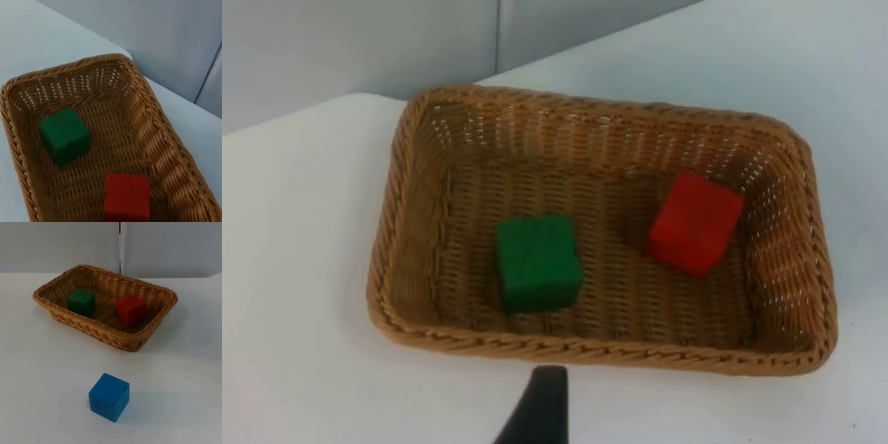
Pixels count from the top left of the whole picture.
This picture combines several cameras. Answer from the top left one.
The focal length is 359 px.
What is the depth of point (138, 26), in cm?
54.4
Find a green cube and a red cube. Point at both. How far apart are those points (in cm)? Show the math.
Green cube: at (65, 135), depth ≈ 44.3 cm
Red cube: at (125, 199), depth ≈ 39.6 cm
Offset across the image ≈ 9.8 cm
Depth offset = 44.3 − 39.6 = 4.7 cm
Total distance = √(offset across the image² + depth offset²) = √(9.8² + 4.7²) = 10.9 cm
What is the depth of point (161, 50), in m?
0.546
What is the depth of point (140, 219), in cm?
39.3
